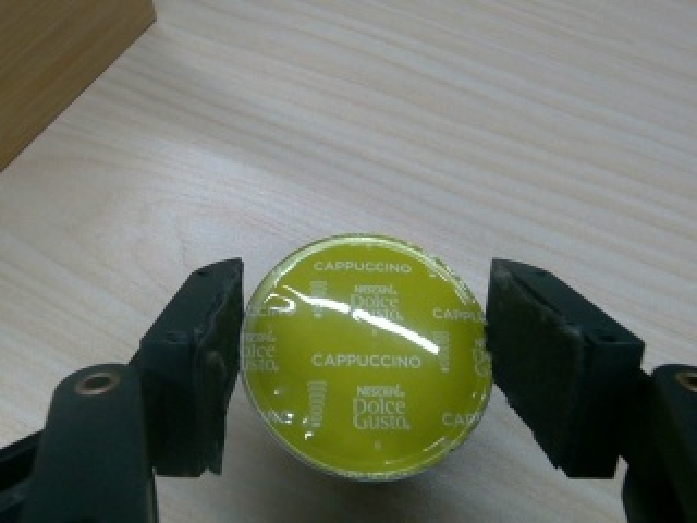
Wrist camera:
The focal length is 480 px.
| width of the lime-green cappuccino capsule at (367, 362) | 0.04 m. |
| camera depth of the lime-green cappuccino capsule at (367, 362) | 0.08 m. |
